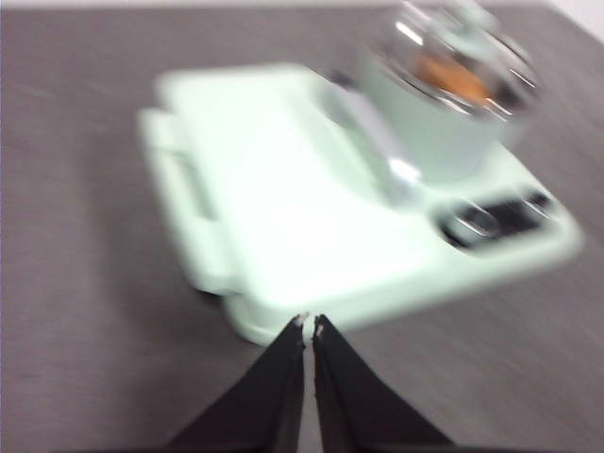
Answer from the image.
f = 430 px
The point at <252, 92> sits 40.2 centimetres from the camera.
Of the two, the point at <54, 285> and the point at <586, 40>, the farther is the point at <586, 40>.
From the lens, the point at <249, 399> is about 7.9 centimetres away.
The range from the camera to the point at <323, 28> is 68.4 centimetres.
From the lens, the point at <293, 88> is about 41.9 centimetres away.
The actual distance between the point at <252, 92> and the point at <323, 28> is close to 34.7 centimetres.
